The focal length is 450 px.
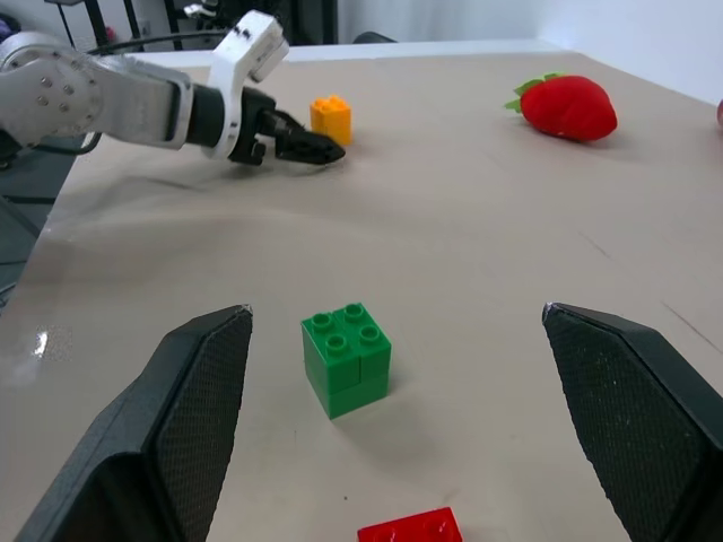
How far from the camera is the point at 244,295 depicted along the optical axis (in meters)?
0.274

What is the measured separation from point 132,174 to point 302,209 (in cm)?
16.9

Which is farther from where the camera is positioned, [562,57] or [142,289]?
[562,57]

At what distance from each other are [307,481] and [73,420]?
4.48 inches

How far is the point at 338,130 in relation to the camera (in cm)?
44.7

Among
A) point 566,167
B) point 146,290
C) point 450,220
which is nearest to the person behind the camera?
point 146,290

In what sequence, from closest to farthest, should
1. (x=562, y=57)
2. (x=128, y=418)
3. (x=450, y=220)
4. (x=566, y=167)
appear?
(x=128, y=418)
(x=450, y=220)
(x=566, y=167)
(x=562, y=57)

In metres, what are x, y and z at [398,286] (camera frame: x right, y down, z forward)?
(0.026, 0.010, 0.283)

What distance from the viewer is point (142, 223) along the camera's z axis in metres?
0.338

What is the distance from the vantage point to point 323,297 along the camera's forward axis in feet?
0.896

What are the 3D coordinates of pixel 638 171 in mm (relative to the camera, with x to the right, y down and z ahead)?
(272, -96, 429)

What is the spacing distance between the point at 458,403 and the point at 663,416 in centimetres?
15.9

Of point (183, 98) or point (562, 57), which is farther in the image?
point (562, 57)

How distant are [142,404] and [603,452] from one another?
0.076 meters

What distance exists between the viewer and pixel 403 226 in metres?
0.340

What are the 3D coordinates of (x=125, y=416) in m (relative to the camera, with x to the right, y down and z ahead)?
(-0.032, 0.020, 0.061)

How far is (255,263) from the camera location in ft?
0.981

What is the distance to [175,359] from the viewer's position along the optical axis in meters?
0.071

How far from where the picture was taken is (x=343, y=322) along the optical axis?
0.692ft

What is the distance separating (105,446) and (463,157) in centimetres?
42.9

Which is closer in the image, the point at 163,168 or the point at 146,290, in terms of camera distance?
the point at 146,290

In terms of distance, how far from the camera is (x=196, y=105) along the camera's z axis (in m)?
0.350

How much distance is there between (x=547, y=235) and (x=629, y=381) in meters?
0.288
